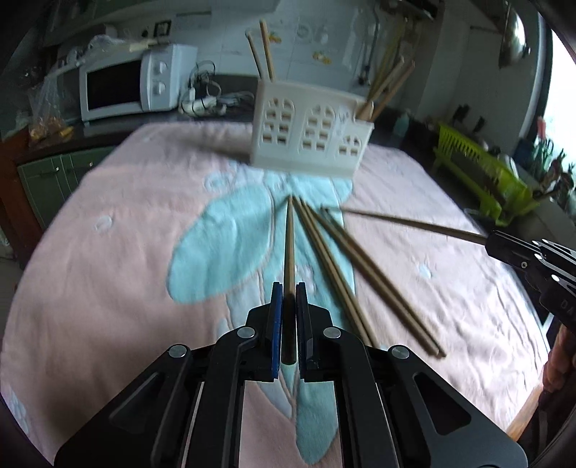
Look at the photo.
<question>How far apart, point to point, are the point at column 371, row 250 and the pink towel at pixel column 108, row 288, in centimetres?</question>
<answer>28.7cm</answer>
<question>Tell me the distance from the viewpoint to the pink towel at pixel column 108, row 288. Use centimetres.</question>
<answer>14.6cm</answer>
<question>Is distance camera to the point at column 311, row 276 smaller than 43cm? (Y/N)</question>
<answer>Y</answer>
<question>distance from camera to the point at column 425, row 208, in centimetres?</question>
<answer>37.1cm</answer>
